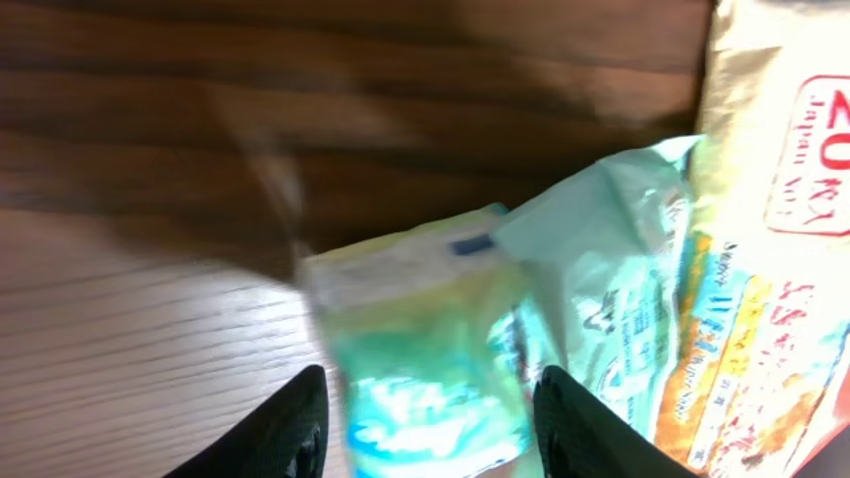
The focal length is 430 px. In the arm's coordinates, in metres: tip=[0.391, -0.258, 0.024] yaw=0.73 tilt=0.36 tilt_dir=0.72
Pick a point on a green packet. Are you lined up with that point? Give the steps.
Green packet: at (426, 310)
Spot straight below the gripper: (423, 392)
Gap right in the picture ≈ 0.001 m
Gap up in the picture ≈ 0.021 m
Picture right, in the arm's axes = (cos(yaw), sin(yaw)) = (cos(0.73), sin(0.73)) = (0.745, 0.667)
Picture up, in the arm's axes = (-sin(yaw), cos(yaw)) = (-0.667, 0.745)
Move = gap right · picture right + gap up · picture up = 0.001 · (0.745, 0.667) + 0.021 · (-0.667, 0.745) = (-0.013, 0.016) m
New position = tip + move = (0.391, -0.258) + (-0.013, 0.016) = (0.378, -0.242) m
Length of the move = √((-0.013)² + 0.016²) = 0.021 m
Lined up (within 0.02 m)? 0.021 ≥ 0.02, so no
